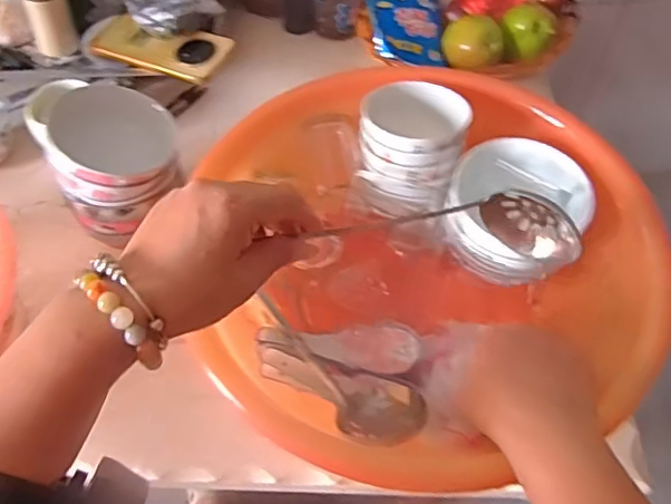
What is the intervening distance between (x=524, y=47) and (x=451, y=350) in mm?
394

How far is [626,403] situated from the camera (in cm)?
42.2

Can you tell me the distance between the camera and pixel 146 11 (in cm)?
70.2

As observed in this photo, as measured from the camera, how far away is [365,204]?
55.8cm

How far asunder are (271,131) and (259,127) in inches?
0.49

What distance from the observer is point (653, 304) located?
460 millimetres

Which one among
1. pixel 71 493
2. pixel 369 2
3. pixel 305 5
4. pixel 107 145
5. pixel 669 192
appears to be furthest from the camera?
pixel 669 192

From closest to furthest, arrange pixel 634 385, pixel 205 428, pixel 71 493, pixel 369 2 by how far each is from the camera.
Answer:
1. pixel 71 493
2. pixel 634 385
3. pixel 205 428
4. pixel 369 2

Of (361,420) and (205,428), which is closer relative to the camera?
(361,420)

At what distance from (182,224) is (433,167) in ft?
0.961

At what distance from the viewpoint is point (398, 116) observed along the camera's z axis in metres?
0.573

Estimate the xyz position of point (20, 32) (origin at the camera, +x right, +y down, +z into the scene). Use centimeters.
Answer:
(-39.3, -27.4, 75.5)

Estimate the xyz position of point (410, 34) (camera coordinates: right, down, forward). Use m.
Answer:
(0.088, -0.255, 0.726)

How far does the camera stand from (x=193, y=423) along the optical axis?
1.808 feet

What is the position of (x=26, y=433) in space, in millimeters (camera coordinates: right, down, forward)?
(-142, 83, 283)

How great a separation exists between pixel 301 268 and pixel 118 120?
0.809ft

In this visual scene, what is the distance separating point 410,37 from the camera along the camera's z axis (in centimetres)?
72.6

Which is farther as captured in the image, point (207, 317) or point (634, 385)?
point (634, 385)

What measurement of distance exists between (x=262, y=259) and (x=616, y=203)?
32.6cm

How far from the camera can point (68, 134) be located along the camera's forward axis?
1.938 feet

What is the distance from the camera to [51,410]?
0.943 ft

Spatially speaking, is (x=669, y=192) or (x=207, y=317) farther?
(x=669, y=192)

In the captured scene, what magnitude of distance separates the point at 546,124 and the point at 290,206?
311mm
